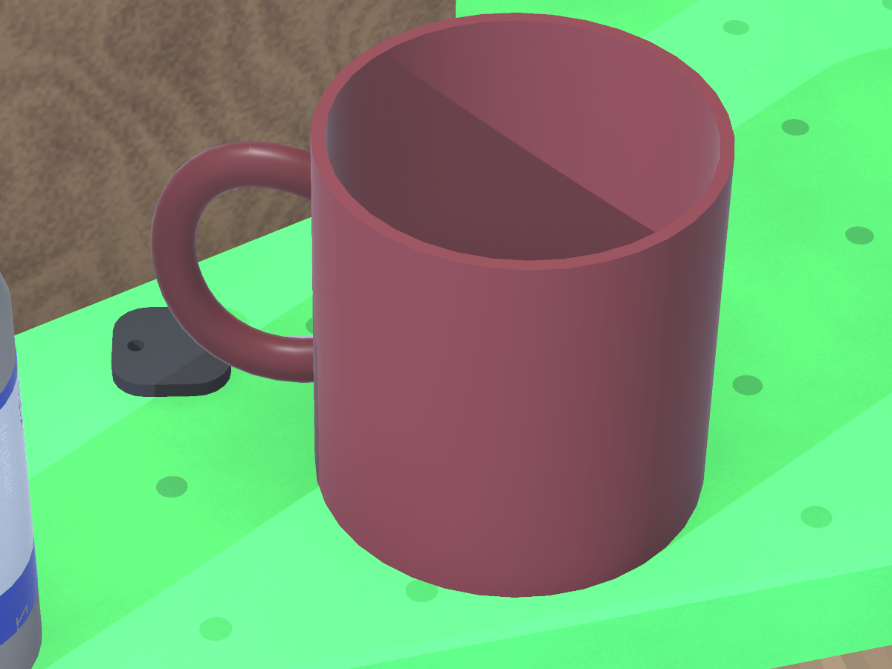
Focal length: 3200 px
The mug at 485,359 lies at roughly 25 inches from the camera.
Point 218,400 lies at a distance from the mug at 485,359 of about 4 inches.
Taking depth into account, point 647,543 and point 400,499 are 2 inches apart.
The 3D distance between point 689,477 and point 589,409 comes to 2 inches.
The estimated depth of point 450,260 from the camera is 25 inches.
